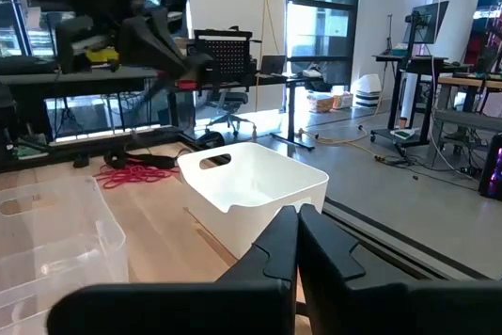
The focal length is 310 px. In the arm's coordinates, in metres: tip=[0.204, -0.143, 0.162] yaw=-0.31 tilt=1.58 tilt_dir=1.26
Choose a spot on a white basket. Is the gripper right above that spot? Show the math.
White basket: at (241, 190)
Spot straight below the gripper: below the image
Gap right in the image ≈ -0.057 m
Gap up in the image ≈ 0.378 m
Image right, in the arm's axes = (cos(yaw), sin(yaw)) = (cos(-0.31), sin(-0.31)) = (0.952, -0.305)
Image up, in the arm's axes = (-sin(yaw), cos(yaw)) = (0.305, 0.952)
Move = gap right × image right + gap up × image up = -0.057 × (0.952, -0.305) + 0.378 × (0.305, 0.952) = (0.061, 0.377) m
Target = tip + move = (0.204, -0.143) + (0.061, 0.377) = (0.265, 0.234) m
Length of the move = √(0.061² + 0.377²) = 0.382 m
Lined up (within 0.02 m)? 0.382 ≥ 0.02, so no
